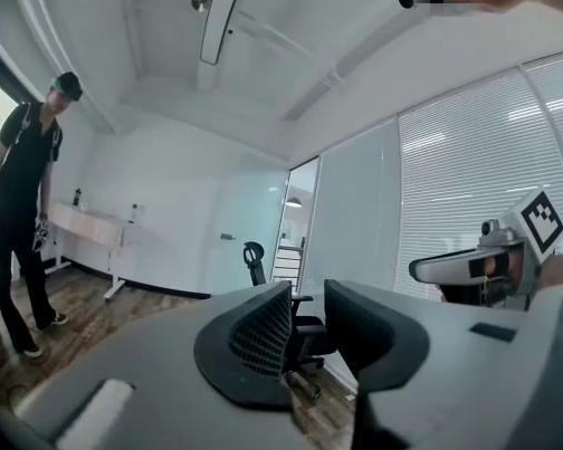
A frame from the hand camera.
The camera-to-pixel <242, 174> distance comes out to 269 centimetres.
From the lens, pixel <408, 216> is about 101 centimetres away.
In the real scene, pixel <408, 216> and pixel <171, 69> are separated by 394 centimetres, point to point.
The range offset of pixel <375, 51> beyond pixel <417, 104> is 35 centimetres.
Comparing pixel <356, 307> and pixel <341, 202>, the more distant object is pixel <341, 202>.
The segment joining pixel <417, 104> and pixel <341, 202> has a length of 119 centimetres.
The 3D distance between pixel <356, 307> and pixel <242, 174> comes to 283 centimetres.
